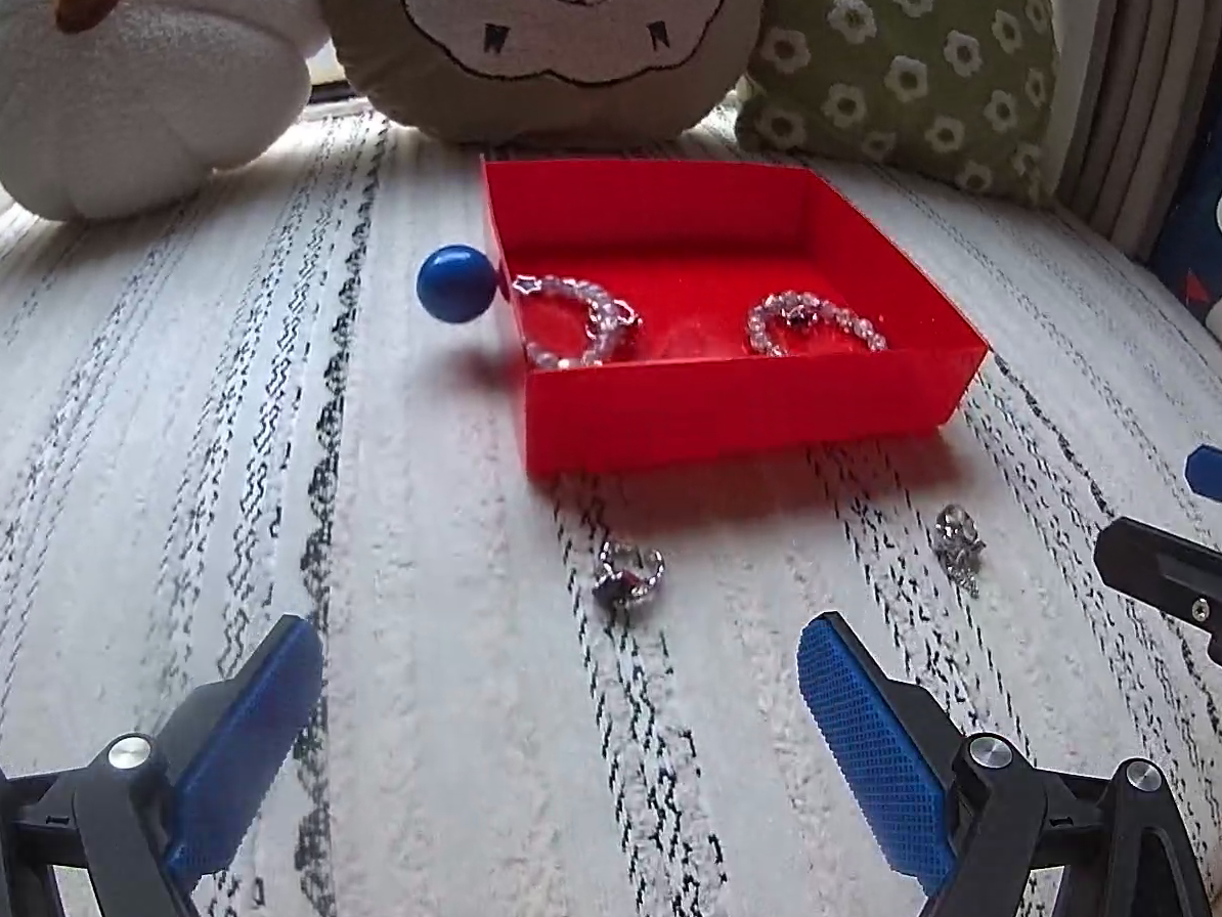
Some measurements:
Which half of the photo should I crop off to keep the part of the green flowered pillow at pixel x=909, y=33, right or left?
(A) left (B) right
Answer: A
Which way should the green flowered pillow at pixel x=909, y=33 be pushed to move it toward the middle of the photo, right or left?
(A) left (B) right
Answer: A
